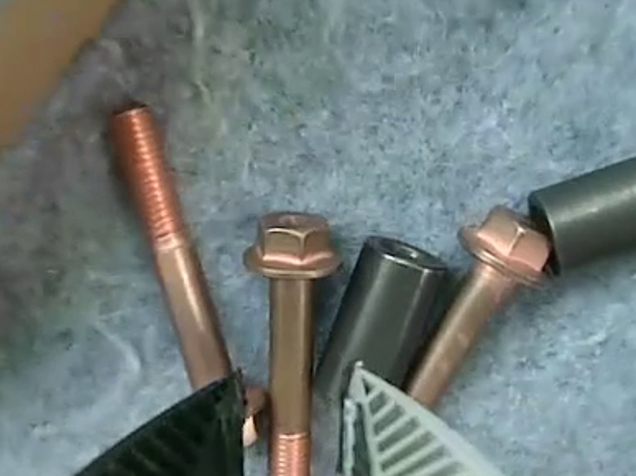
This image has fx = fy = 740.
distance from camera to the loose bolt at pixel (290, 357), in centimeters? About 15.3 cm from the camera.
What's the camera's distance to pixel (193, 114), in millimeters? 154 mm, roughly.
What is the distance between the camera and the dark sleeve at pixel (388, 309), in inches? 5.7 in.
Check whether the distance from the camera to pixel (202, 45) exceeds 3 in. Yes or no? Yes
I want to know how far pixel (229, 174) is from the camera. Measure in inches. It's about 6.1 in away.
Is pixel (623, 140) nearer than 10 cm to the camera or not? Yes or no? No
